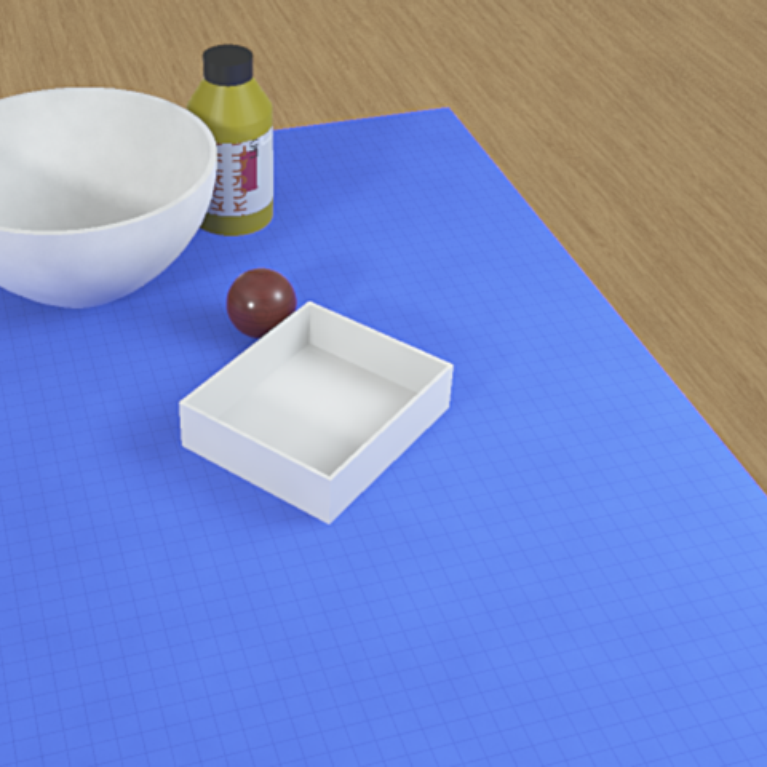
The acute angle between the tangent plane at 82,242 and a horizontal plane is 87°.
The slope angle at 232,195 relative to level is 90°.
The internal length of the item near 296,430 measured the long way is 105 millimetres.
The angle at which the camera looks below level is 39°.
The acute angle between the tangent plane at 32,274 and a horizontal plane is 69°.
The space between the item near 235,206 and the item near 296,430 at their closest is 118 millimetres.
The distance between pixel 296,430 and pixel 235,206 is 191 millimetres.
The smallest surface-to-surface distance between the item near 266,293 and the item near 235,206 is 82 millimetres.
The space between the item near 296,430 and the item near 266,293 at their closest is 7 millimetres.
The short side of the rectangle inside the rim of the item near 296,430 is 89 millimetres.
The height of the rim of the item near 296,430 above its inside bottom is 27 millimetres.
